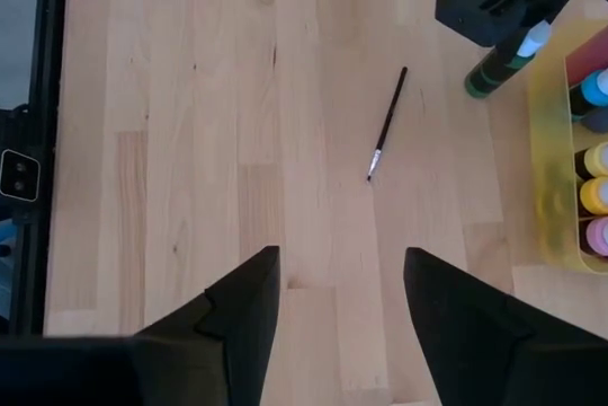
> Which side edge of the image is the blue bottle at pixel (605, 85) close to, right or left?
Right.
> Answer false or true: in the wrist camera view, the gripper is to the left of the blue bottle at pixel (605, 85).
True.
